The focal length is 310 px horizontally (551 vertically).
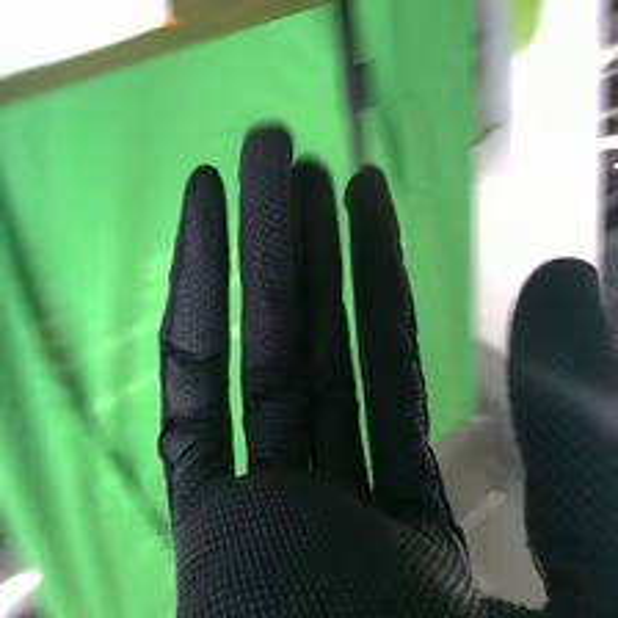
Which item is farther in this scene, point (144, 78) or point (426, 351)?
point (426, 351)

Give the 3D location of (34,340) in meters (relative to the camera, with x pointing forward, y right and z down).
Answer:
(0.990, -0.890, 0.061)

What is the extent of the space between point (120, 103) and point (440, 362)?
4.490 feet

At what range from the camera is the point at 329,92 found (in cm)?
110.3

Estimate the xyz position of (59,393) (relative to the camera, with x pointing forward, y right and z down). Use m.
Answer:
(1.029, -0.843, 0.162)

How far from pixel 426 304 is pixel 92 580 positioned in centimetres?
142.5

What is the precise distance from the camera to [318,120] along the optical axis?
1.11 metres

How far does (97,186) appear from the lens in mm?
1005

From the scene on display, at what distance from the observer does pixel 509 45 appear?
1896mm

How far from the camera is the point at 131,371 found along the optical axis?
1104 millimetres

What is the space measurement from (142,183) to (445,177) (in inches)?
45.17

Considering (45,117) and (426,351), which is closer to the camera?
(45,117)

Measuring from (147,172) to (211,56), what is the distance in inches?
11.86

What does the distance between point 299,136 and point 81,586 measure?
1204 millimetres

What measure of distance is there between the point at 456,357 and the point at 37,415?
162.7 centimetres

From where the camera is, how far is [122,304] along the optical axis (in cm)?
107.0

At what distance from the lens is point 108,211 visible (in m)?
1.02

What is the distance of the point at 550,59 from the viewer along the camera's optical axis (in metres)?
1.97

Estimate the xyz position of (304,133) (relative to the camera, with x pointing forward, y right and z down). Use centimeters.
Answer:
(110.1, -2.5, -34.4)

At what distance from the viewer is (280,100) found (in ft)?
3.50
